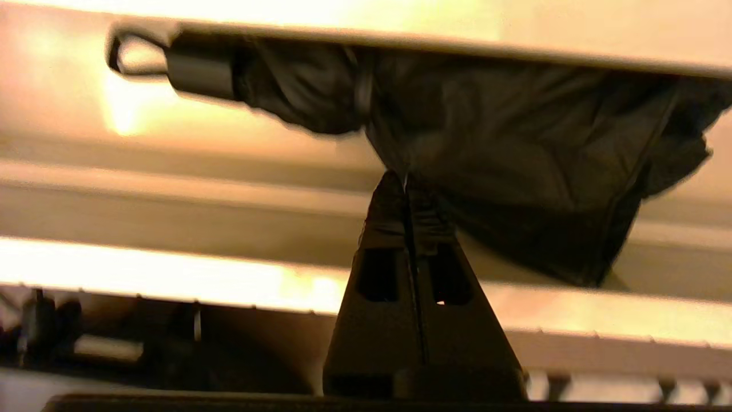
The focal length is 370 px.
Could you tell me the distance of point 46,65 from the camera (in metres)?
0.21

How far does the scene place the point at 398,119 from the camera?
17.1 cm

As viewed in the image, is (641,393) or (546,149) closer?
(546,149)

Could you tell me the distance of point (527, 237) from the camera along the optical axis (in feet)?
0.53

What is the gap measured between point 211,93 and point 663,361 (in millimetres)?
794

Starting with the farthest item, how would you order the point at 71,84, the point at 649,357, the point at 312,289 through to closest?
the point at 649,357, the point at 71,84, the point at 312,289

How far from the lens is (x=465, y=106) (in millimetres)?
162

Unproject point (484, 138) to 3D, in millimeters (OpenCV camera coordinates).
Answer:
(52, -31, 165)

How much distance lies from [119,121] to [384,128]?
0.16 metres

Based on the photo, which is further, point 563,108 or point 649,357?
point 649,357

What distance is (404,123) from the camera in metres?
0.17

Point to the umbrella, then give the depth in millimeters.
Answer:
(515,148), 165 millimeters

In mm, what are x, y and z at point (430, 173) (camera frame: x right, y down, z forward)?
(28, -16, 170)

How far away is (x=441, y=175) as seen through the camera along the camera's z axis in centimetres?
16.9

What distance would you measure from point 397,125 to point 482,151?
4.1 cm

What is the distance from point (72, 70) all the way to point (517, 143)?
0.806 ft

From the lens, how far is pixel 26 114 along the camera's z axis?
21.9 centimetres

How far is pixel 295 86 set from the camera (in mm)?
162
